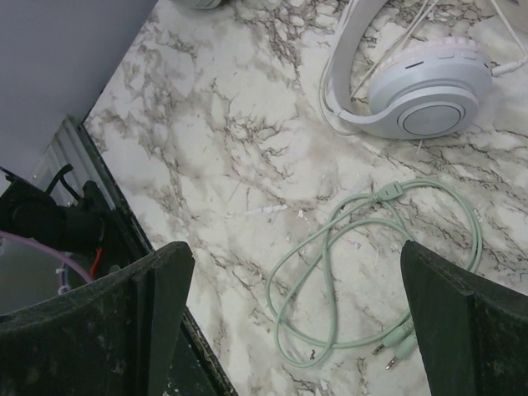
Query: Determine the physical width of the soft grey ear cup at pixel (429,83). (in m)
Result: Roughly 0.086 metres
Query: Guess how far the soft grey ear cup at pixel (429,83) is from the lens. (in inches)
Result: Roughly 9.7 inches
